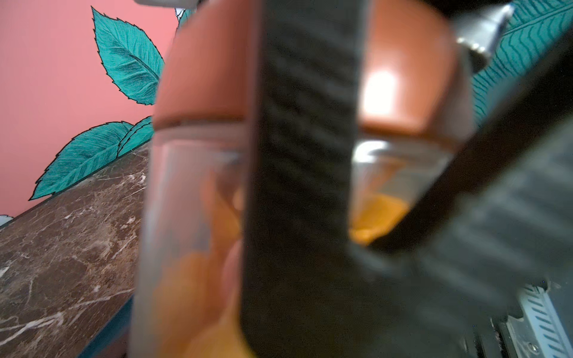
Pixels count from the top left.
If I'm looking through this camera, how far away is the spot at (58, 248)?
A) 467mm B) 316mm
B)
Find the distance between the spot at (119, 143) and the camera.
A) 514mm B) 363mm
A)
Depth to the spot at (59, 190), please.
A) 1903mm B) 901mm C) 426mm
C)
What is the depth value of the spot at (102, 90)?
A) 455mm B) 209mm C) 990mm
A)
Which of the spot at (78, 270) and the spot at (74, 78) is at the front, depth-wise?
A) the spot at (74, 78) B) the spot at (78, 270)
B)
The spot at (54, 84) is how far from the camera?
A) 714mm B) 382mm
B)
